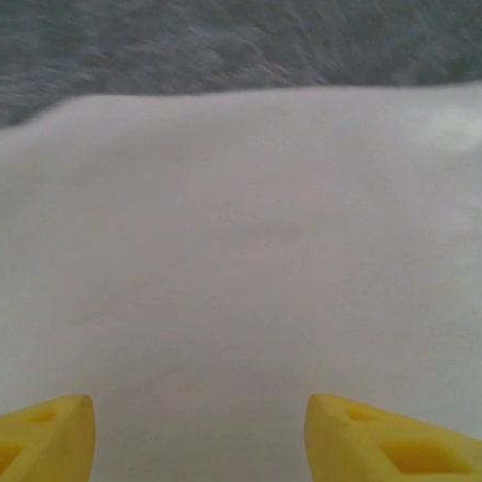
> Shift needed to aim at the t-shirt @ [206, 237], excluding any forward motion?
2 millimeters to the right, 22 millimeters up.
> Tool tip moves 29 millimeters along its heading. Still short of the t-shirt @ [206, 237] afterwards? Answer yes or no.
Yes.
